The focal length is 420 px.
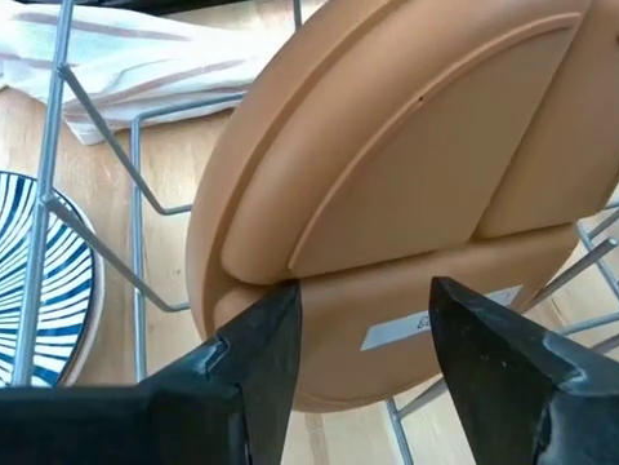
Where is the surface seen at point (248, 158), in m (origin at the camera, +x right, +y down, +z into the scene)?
(-0.013, -0.016, 0.093)

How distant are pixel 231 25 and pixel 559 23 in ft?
1.362

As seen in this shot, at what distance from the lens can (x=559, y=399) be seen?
55mm

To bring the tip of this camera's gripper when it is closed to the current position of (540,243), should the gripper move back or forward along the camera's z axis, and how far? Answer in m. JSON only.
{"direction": "forward", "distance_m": 0.038}

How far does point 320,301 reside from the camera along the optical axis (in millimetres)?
118

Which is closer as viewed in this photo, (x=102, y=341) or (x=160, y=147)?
(x=102, y=341)

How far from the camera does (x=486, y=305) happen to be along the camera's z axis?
0.087 meters

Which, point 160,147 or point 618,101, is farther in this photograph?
point 160,147

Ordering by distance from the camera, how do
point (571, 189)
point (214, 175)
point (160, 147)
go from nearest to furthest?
point (214, 175)
point (571, 189)
point (160, 147)

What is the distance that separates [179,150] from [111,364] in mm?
178

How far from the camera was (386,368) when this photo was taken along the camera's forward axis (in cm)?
15.7

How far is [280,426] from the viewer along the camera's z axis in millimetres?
92

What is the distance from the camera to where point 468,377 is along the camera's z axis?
0.082 m

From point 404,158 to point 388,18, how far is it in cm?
3.0

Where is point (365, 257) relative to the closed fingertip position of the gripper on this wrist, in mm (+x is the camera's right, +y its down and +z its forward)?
(1, -12, 8)

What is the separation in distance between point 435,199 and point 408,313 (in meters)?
0.043

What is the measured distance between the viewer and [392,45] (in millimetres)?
83

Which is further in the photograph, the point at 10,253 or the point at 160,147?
the point at 160,147

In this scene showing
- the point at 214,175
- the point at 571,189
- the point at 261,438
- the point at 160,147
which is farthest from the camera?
the point at 160,147

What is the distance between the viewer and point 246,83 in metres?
0.361

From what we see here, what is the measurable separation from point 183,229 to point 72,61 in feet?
0.538

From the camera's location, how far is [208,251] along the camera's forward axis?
10.5 centimetres

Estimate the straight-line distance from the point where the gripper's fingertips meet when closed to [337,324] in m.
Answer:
0.021

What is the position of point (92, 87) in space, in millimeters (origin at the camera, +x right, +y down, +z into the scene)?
(-171, -114, 333)

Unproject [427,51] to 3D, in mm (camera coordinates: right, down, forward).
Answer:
(24, -37, 84)

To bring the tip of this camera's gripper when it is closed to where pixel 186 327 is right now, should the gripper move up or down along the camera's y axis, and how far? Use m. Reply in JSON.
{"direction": "down", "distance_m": 0.044}

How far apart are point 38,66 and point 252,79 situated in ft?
0.557
